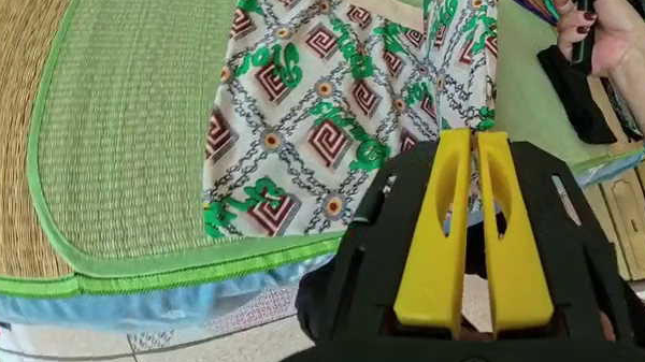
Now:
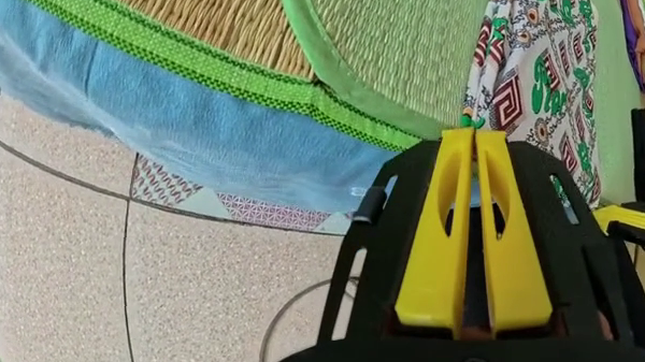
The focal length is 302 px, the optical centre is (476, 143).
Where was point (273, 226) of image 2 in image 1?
[249, 326]
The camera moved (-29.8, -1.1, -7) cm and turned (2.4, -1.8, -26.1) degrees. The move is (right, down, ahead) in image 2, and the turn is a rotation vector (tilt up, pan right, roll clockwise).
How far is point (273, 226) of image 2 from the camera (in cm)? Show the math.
Same point in image 1: (249, 326)
Lens distortion: too large to triangulate
Depth by eye ≈ 79.8 cm
